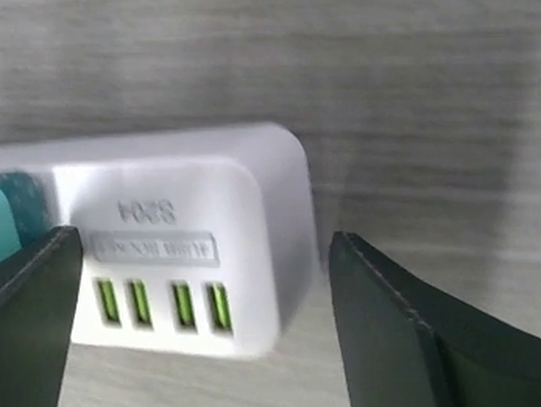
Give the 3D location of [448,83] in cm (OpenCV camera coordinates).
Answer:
(3.9, -2.7, 13.7)

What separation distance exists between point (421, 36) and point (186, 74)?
0.060 metres

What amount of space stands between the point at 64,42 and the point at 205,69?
0.044 metres

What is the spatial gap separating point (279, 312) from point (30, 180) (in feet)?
0.217

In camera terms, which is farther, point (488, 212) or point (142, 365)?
point (142, 365)

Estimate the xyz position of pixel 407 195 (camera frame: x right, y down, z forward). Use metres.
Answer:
(0.032, -0.002, 0.149)

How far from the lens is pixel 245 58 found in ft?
0.495

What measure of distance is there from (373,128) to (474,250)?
37 millimetres

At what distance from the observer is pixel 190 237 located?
0.427ft

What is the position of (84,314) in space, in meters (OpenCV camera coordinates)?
(-0.046, 0.028, 0.150)

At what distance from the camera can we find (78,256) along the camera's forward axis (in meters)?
0.143

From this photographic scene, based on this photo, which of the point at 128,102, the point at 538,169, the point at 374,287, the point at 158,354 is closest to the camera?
the point at 374,287

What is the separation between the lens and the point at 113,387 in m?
0.205

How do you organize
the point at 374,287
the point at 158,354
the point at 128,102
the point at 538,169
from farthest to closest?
the point at 158,354, the point at 128,102, the point at 538,169, the point at 374,287

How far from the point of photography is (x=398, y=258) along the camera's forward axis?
155 mm

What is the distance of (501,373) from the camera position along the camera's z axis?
66 mm

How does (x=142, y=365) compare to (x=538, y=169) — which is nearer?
(x=538, y=169)

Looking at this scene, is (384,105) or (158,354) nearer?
(384,105)

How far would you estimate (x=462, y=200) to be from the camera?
14.5 centimetres

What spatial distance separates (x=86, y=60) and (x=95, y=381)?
4.28 inches

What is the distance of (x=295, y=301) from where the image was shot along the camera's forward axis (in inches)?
5.65

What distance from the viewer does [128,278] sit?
14.0cm

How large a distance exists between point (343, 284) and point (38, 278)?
2.57 inches
